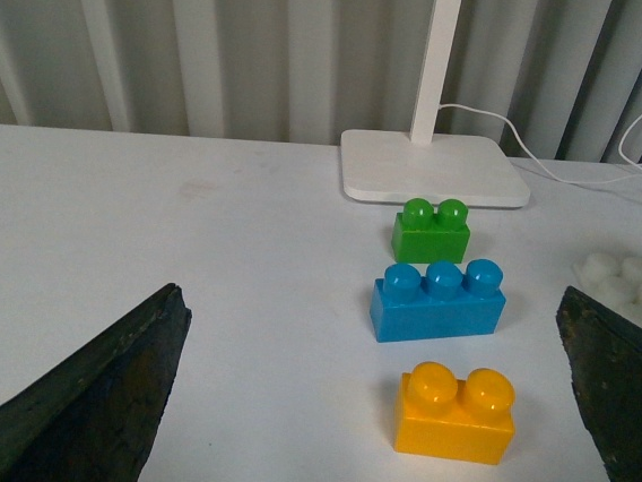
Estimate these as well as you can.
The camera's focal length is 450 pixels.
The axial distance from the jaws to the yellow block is 0.087 metres.
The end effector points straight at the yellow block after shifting 0.064 metres to the right and 0.158 metres down.
